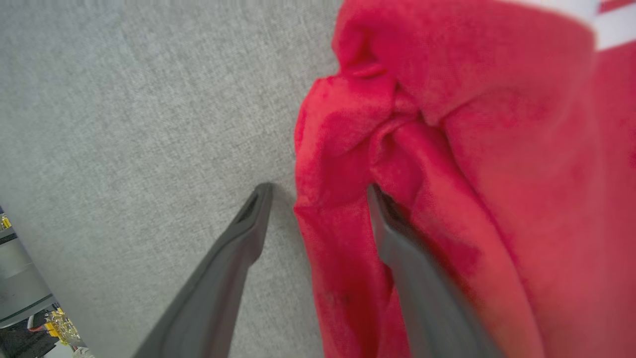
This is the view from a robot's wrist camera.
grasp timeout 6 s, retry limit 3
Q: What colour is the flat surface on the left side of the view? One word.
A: Grey
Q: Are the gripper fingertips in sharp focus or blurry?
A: somewhat blurry
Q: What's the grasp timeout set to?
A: 6 s
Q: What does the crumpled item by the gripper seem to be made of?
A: soft fabric
Q: Estimate, in the real 3D scene, the distance from the garment @ column 472, row 124 to pixel column 328, row 258.
A: 6.5 centimeters
